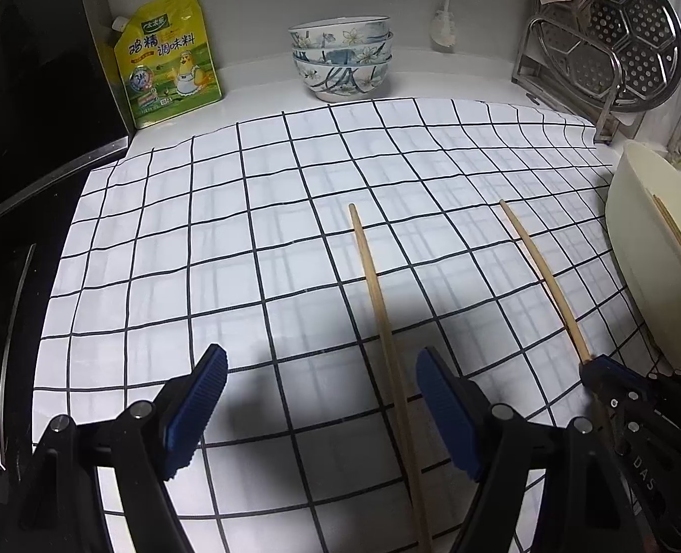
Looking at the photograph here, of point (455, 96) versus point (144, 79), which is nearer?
point (144, 79)

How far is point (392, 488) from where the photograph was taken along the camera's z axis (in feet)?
0.40

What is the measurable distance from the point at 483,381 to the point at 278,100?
37.0 centimetres

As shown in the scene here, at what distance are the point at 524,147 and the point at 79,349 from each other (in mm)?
465

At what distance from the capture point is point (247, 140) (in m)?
0.26

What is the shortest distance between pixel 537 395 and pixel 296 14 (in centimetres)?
48.4

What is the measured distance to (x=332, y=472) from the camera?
127 mm

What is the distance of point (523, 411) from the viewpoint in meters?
0.14

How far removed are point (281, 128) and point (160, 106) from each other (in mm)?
199

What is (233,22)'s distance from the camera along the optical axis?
28.2 cm

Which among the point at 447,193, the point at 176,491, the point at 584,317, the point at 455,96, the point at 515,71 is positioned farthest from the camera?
the point at 515,71

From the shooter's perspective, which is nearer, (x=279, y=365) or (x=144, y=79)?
(x=279, y=365)

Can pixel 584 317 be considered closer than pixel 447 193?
Yes

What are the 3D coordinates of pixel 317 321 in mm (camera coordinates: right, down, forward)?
(-13, 25, 172)

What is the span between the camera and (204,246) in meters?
0.20

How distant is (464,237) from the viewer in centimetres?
21.0

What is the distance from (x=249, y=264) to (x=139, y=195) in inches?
5.62

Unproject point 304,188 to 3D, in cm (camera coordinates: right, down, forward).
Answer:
(-2.8, -6.9, 23.3)

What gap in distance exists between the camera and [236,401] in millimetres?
144

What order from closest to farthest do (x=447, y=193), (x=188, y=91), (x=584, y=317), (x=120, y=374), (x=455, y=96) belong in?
(x=120, y=374), (x=584, y=317), (x=447, y=193), (x=188, y=91), (x=455, y=96)

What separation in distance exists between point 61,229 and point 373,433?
1.099 feet

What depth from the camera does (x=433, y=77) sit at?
0.40 meters

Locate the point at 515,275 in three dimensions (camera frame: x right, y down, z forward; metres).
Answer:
(0.125, 0.000, 0.193)
